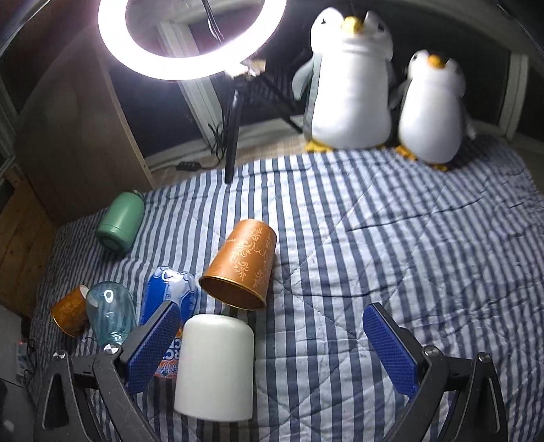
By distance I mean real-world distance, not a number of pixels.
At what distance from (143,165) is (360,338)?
0.516 m

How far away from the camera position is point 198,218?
14.39 inches

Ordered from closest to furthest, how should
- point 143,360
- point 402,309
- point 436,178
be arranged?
point 143,360
point 402,309
point 436,178

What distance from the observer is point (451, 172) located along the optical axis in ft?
0.987

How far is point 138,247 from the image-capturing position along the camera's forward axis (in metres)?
0.362

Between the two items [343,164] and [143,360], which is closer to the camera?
[143,360]

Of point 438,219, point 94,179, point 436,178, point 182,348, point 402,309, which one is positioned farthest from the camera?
point 94,179

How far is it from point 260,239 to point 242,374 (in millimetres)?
145

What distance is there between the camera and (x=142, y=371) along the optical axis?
2.41 inches

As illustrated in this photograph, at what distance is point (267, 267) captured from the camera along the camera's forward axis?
0.762 feet

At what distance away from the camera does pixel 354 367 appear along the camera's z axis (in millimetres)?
182

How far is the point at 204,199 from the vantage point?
39.3cm

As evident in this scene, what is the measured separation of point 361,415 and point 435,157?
0.415m

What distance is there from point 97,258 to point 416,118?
2.286 ft

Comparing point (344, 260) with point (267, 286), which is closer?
point (267, 286)

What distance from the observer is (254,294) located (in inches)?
7.92

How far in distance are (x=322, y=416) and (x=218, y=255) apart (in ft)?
0.695

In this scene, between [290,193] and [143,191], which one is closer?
[290,193]

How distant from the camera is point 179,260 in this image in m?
0.319

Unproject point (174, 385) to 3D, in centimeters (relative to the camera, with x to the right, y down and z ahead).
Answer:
(-12.4, 20.4, 19.9)

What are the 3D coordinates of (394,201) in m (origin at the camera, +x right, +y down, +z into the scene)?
(0.185, -0.033, 0.296)

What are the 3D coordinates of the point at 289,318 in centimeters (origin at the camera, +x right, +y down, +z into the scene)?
(2.1, 11.1, 23.3)

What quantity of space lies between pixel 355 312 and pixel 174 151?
57.2cm
